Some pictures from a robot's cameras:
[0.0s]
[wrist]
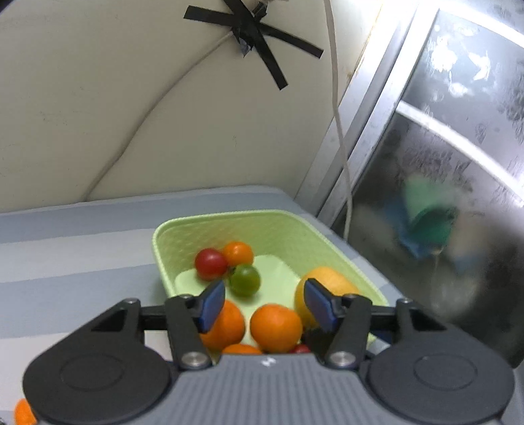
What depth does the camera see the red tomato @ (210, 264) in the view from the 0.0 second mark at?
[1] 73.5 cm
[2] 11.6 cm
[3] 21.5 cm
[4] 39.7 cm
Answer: 3
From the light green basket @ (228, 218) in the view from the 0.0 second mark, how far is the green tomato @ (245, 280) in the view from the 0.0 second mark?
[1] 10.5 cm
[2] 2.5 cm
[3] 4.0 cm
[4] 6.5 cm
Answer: 4
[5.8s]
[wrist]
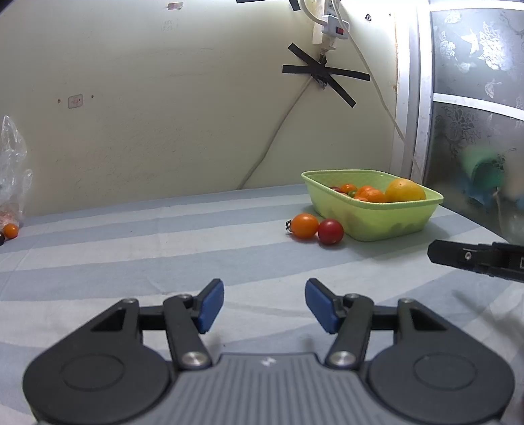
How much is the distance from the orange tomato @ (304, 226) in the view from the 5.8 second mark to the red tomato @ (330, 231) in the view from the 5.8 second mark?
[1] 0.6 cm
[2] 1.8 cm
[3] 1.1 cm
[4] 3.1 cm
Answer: 4
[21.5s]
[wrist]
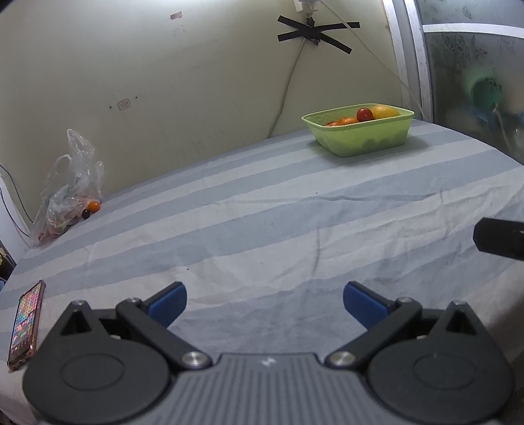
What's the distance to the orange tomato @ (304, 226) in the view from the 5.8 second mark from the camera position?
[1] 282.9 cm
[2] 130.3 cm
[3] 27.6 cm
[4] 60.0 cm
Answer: 3
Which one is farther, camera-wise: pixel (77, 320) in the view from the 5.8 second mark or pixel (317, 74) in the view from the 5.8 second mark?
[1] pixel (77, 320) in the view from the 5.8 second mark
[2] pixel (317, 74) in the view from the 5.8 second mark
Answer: 2
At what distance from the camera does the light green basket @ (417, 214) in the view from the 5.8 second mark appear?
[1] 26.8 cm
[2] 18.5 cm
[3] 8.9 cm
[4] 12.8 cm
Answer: 1
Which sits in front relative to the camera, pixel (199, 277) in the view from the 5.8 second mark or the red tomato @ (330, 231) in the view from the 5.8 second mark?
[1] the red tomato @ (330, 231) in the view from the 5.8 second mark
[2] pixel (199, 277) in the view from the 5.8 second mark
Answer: 2
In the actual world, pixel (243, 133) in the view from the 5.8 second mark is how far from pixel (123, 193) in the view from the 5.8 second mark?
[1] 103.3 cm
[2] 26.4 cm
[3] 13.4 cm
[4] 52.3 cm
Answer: 2
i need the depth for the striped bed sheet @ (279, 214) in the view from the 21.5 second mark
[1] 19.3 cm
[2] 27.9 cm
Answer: 2
